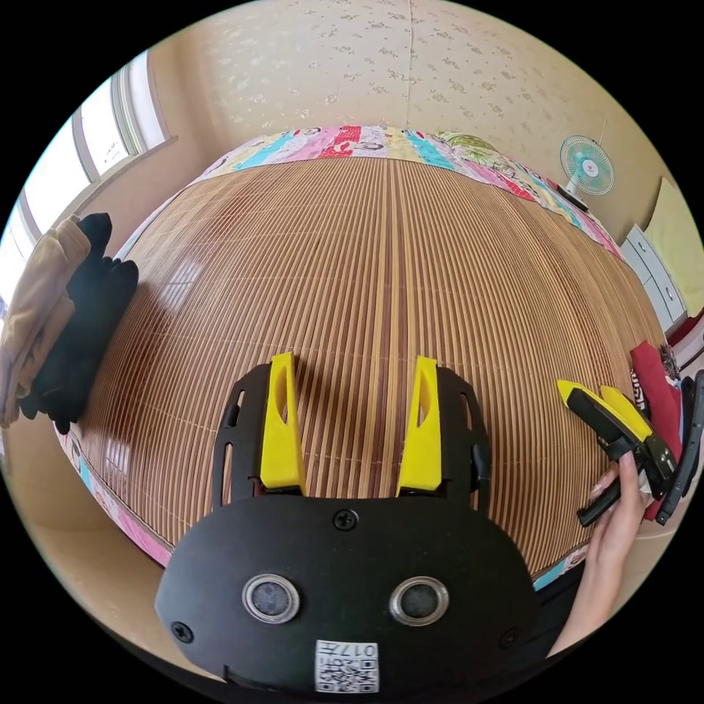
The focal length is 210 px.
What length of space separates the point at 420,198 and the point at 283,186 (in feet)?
1.000

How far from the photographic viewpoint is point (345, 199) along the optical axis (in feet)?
1.035

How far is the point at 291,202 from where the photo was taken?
12.32 inches

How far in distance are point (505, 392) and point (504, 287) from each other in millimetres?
155

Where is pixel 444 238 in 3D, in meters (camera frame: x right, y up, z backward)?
(0.138, 0.187, -0.272)

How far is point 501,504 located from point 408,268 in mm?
277

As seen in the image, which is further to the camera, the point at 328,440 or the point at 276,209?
the point at 276,209

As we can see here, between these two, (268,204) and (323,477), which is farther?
(268,204)

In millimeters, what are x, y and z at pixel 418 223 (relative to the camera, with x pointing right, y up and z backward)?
(103, 222, -286)

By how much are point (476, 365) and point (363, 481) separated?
15.3 cm

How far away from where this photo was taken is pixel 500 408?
0.171 meters

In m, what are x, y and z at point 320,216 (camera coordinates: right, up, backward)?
(-0.058, 0.234, -0.289)

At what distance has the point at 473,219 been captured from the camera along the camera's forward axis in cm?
30.4

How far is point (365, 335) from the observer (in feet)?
0.666

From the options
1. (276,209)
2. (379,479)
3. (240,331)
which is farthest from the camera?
(276,209)

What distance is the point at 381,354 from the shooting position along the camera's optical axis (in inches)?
7.65

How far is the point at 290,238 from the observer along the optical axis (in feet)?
0.873

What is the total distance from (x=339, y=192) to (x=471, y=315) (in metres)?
0.339

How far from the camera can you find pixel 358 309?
215mm

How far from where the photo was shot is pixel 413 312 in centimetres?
21.3

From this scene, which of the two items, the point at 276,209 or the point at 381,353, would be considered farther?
the point at 276,209

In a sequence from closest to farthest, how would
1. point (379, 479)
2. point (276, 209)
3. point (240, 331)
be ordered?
point (379, 479), point (240, 331), point (276, 209)

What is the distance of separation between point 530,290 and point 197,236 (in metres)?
0.594
